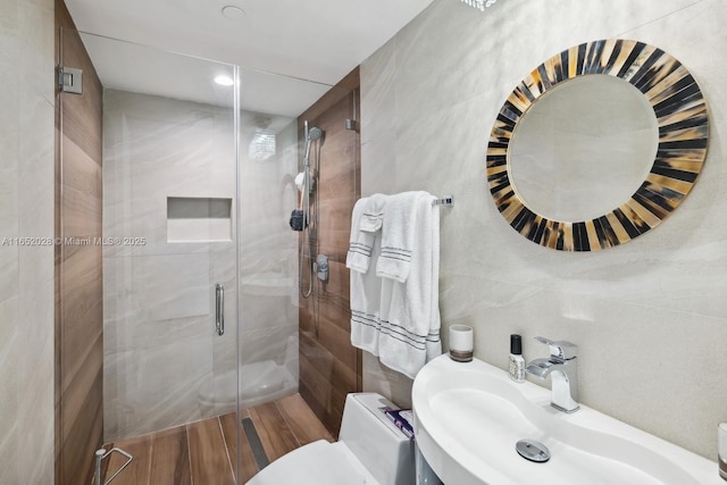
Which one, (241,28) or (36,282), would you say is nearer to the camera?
(36,282)

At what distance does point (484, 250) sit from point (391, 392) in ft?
3.00

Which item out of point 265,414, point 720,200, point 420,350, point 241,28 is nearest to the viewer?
point 720,200

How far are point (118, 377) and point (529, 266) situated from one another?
6.73 feet

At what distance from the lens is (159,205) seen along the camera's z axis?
1.80 metres

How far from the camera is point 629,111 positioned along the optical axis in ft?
2.90

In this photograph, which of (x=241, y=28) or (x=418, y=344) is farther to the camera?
(x=241, y=28)

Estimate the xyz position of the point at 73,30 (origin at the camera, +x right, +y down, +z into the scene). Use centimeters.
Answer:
(-128, -93, 154)

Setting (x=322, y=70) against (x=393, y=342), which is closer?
(x=393, y=342)

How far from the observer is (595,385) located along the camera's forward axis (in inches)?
37.4

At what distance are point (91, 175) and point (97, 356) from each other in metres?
0.90

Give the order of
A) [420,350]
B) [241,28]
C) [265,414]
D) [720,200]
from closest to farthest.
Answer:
[720,200] < [420,350] < [241,28] < [265,414]

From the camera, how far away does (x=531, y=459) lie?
2.86 ft

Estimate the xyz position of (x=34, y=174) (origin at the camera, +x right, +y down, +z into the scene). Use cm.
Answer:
(-117, -24, 124)

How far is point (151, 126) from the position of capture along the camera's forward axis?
5.78 feet

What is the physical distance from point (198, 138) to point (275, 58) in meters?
0.63

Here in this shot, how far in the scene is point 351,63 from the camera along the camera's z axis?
2.02 m

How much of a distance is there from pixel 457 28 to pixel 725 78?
0.91 meters

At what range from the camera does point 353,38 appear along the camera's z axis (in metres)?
1.77

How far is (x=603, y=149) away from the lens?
938mm

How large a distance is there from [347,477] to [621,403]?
1053 mm

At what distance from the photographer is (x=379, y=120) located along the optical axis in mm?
1866

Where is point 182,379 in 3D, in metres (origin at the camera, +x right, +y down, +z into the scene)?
(-1.00, 0.76, 1.93)
